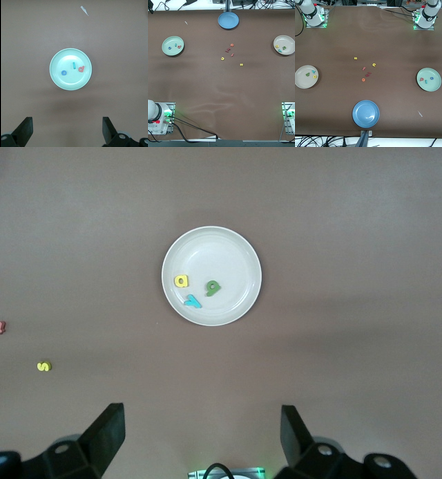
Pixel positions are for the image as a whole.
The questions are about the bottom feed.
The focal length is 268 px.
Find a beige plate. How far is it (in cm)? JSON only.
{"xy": [221, 251], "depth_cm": 53.4}
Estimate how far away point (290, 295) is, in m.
0.56
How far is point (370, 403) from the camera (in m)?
0.63
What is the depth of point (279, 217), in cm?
52.6
